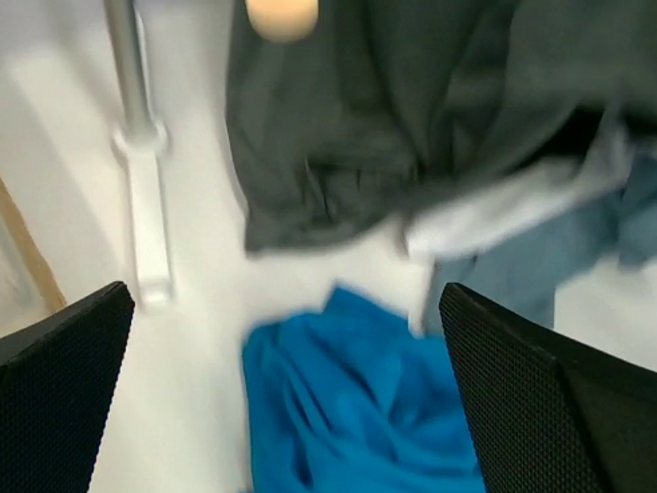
- I'd like the distance from the camera to the surface at <82, 264>. Give it in inches.
- approximately 18.6 in
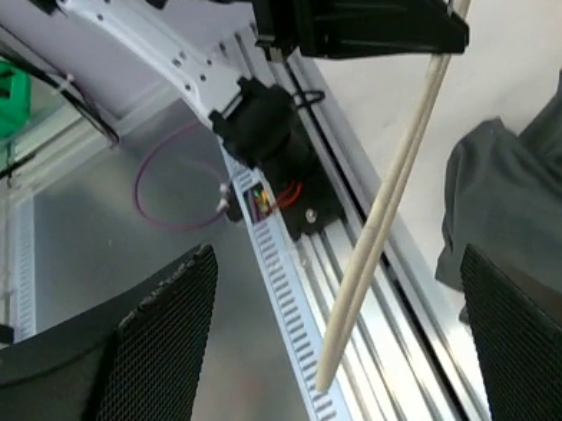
- I'd like the distance from the camera to the surface at <0, 225>. Give it in inches.
- approximately 38.0 in
